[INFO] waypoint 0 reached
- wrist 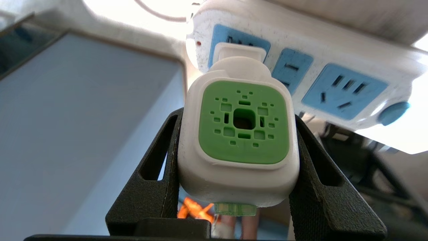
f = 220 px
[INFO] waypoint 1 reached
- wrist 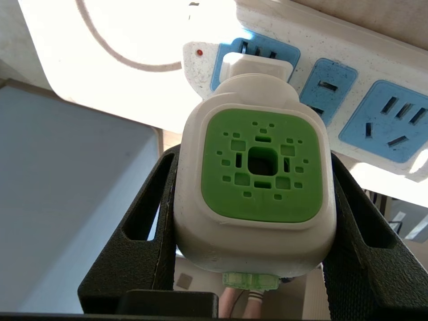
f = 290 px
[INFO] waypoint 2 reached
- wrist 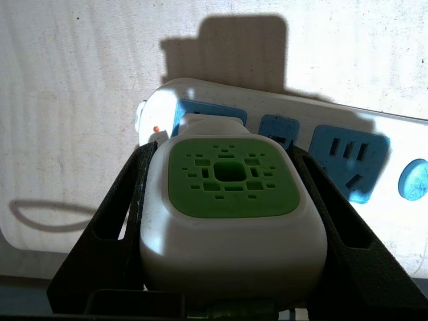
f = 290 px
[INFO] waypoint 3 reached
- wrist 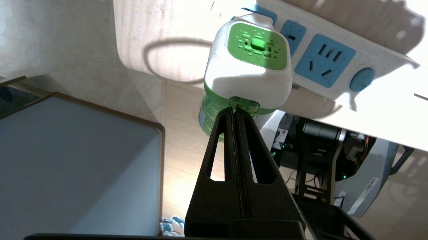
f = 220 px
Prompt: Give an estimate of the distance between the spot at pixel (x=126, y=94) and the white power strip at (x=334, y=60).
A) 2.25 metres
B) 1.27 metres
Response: B

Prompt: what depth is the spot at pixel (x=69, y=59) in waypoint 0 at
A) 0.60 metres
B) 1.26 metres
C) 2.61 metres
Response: B

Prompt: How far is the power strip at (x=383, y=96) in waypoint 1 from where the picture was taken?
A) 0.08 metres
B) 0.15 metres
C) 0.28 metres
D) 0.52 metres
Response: B

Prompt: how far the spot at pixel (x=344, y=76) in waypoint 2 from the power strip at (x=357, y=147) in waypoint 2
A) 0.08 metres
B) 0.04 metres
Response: B

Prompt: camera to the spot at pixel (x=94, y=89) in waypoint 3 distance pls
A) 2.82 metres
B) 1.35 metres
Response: B

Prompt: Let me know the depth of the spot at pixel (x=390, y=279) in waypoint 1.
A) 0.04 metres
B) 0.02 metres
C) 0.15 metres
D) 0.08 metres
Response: D

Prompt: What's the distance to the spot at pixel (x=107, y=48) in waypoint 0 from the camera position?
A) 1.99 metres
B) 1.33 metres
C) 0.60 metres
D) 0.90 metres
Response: B

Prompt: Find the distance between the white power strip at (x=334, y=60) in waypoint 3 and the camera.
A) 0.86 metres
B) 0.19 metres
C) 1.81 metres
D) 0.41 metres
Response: B

